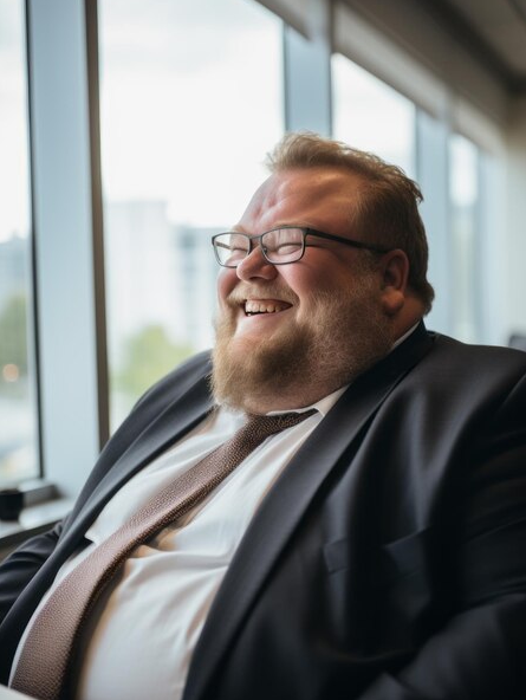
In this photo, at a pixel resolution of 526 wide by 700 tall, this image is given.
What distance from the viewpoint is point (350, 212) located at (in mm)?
1554

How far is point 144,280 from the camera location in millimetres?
3073

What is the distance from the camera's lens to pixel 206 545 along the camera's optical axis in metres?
1.33

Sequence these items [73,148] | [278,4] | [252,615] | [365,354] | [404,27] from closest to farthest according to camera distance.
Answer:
[252,615] → [365,354] → [73,148] → [278,4] → [404,27]

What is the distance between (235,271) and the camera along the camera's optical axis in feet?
5.42

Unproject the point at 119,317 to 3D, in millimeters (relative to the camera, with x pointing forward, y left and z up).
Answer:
(2850, 538, 122)

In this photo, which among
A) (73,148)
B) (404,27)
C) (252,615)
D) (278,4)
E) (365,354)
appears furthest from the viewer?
(404,27)

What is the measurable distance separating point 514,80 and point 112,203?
5.43 metres

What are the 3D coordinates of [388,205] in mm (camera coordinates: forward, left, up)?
(1582, -261, 301)

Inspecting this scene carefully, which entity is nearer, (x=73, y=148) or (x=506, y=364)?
(x=506, y=364)

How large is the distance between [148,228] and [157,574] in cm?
195

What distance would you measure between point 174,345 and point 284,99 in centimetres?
130

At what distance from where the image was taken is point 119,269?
9.42 ft

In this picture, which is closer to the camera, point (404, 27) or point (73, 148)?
point (73, 148)

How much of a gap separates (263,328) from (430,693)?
0.79 meters

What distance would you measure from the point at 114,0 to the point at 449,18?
3125 mm

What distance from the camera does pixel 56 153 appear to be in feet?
7.39

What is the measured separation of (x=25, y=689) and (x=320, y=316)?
86cm

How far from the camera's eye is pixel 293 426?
147 centimetres

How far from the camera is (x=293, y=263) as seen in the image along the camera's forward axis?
1534mm

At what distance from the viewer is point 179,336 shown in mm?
3219

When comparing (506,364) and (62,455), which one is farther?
(62,455)

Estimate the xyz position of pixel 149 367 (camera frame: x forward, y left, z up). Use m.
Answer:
(2.93, 0.44, -0.07)
